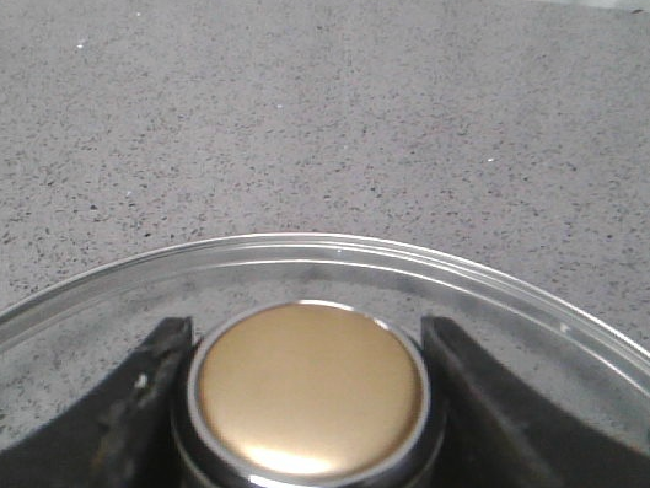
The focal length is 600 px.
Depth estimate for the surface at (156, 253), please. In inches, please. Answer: Somewhere near 8.6 inches.
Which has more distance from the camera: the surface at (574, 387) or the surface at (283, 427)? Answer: The surface at (574, 387), by depth.
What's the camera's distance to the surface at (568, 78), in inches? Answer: 15.2 inches, roughly.
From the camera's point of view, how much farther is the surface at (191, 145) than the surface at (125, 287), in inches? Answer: The gap is 3.9 inches.
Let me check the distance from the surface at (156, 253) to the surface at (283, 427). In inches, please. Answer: Best guess: 5.3 inches.
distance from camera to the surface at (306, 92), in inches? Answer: The camera is 14.2 inches from the surface at (306, 92).
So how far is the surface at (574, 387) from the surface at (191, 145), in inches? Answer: Straight line: 8.3 inches.
